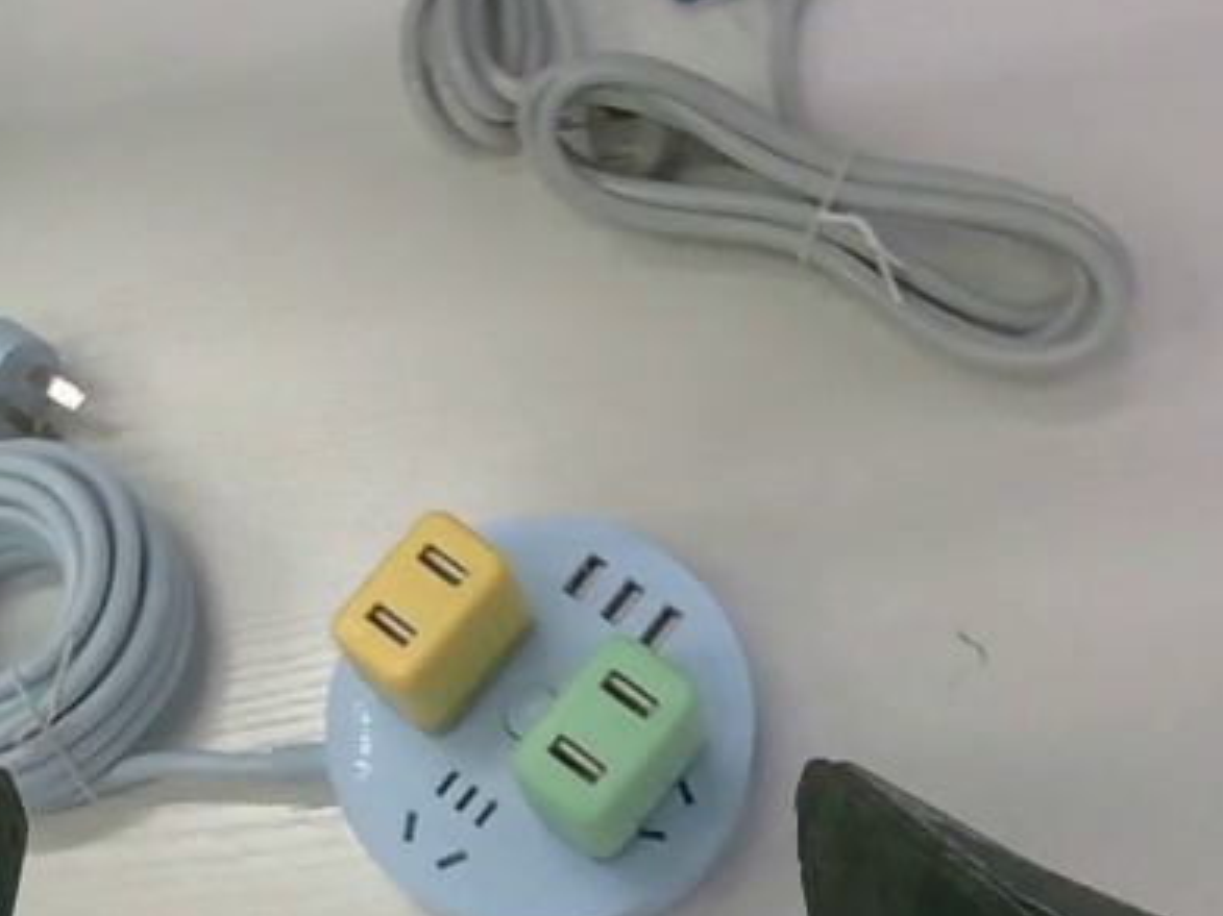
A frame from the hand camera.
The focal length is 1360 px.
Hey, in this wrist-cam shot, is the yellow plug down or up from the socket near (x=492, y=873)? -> up
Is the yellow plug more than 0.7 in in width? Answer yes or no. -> yes
